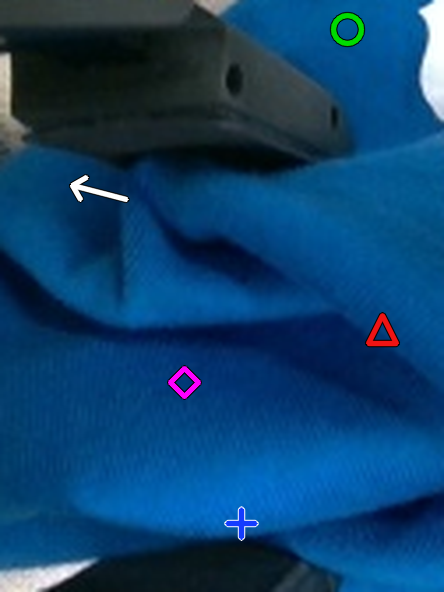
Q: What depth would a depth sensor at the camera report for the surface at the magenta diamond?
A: 69 mm from the camera.
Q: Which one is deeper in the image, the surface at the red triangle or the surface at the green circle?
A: The surface at the green circle is the more distant one.
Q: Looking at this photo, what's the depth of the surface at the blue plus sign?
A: Roughly 66 mm from the viewpoint.
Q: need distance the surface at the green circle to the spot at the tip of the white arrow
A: approx 42 mm
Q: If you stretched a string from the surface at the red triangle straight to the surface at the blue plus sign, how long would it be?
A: They're about 21 mm apart.
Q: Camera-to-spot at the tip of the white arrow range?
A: Estimated at 83 mm.
